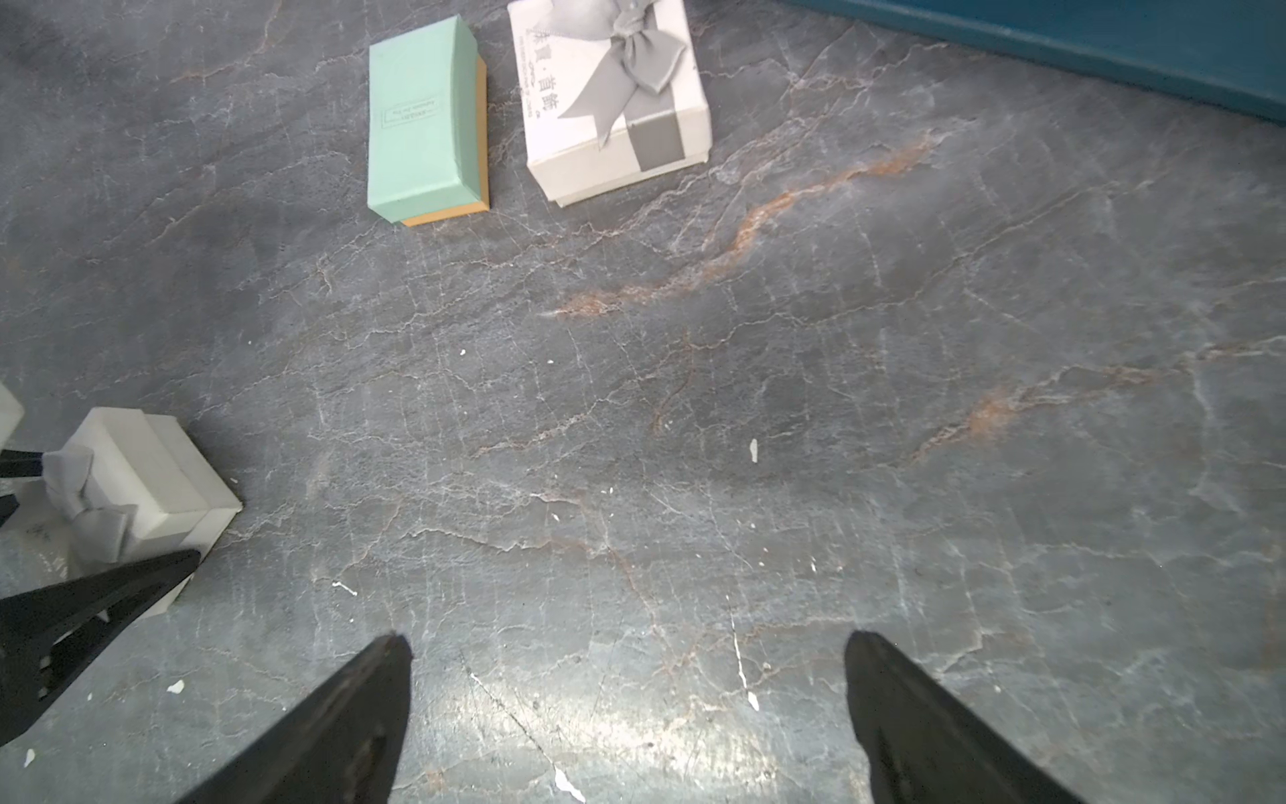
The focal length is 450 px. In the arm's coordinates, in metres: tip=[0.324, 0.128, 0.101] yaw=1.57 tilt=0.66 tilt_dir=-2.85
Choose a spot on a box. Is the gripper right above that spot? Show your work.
Box: pixel (426, 165)
Where the gripper would land: (683, 572)
Offset right in the picture: about -0.109 m
Offset up in the picture: about 0.164 m
Picture right, in the arm's axes = (cos(yaw), sin(yaw)) = (cos(1.57), sin(1.57)) = (0.001, 1.000)
Picture up, in the arm's axes = (-sin(yaw), cos(yaw)) = (-1.000, 0.001)
Move = offset right * picture right + offset up * picture up = -0.109 * (0.001, 1.000) + 0.164 * (-1.000, 0.001) = (-0.164, -0.109) m
Goal = tip + move = (0.324, 0.128) + (-0.164, -0.109) = (0.160, 0.019) m
Length of the move = sqrt((-0.164)^2 + (-0.109)^2) = 0.197 m
Lined up (within 0.02 m)? 0.197 >= 0.02, so no
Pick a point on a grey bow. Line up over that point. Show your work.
Grey bow: pixel (640, 62)
Where the gripper would land: (683, 572)
Offset right in the picture: about -0.008 m
Offset up in the picture: about 0.180 m
Picture right, in the arm's axes = (cos(yaw), sin(yaw)) = (cos(1.57), sin(1.57)) = (0.001, 1.000)
Picture up, in the arm's axes = (-sin(yaw), cos(yaw)) = (-1.000, 0.001)
Move = offset right * picture right + offset up * picture up = -0.008 * (0.001, 1.000) + 0.180 * (-1.000, 0.001) = (-0.180, -0.008) m
Goal = tip + move = (0.324, 0.128) + (-0.180, -0.008) = (0.144, 0.120) m
Length of the move = sqrt((-0.180)^2 + (-0.008)^2) = 0.180 m
Lined up already (within 0.02 m)? 0.180 >= 0.02, so no
